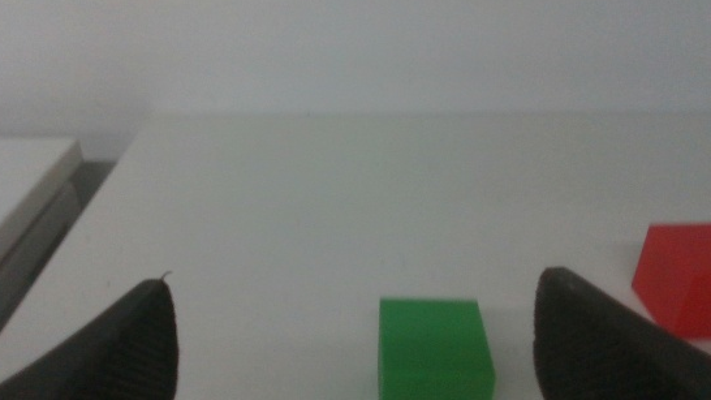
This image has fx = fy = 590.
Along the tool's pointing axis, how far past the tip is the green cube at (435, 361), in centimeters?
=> 12.7cm
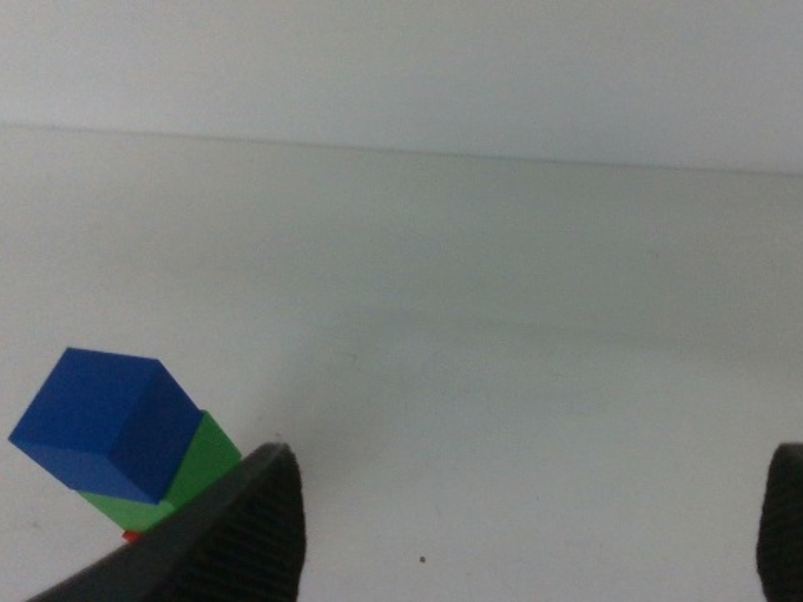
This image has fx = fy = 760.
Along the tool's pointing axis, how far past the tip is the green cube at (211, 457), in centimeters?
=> 24.2cm
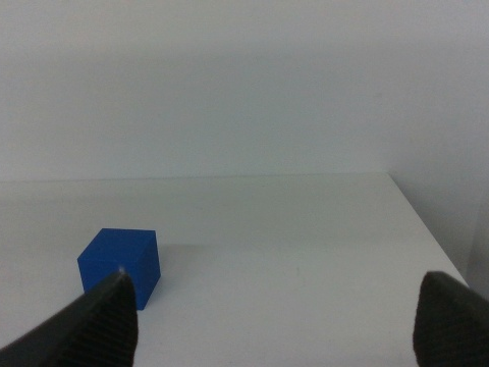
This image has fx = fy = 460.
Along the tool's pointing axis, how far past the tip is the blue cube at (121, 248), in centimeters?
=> 25.0cm
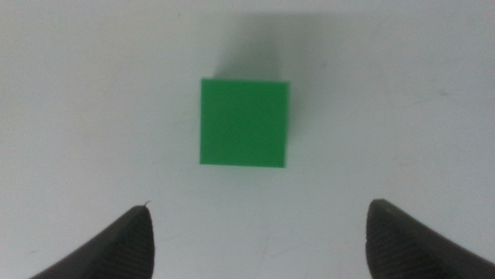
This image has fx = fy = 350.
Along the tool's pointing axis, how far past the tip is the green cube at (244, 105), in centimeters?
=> 9.0cm
